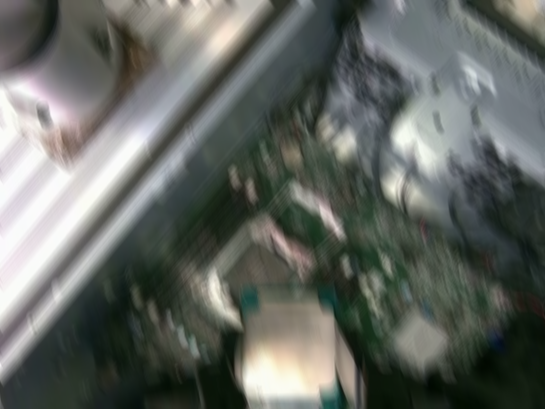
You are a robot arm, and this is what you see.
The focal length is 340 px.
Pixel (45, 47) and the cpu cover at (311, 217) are 272mm apart.
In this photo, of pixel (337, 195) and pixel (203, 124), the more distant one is pixel (337, 195).
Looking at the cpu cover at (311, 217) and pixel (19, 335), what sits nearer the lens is pixel (19, 335).
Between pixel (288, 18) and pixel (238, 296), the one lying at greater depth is pixel (238, 296).
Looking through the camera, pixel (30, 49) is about 266mm away.
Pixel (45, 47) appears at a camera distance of 273mm.
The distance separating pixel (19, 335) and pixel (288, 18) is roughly 235mm.
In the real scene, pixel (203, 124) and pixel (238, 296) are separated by 191mm, point to point.
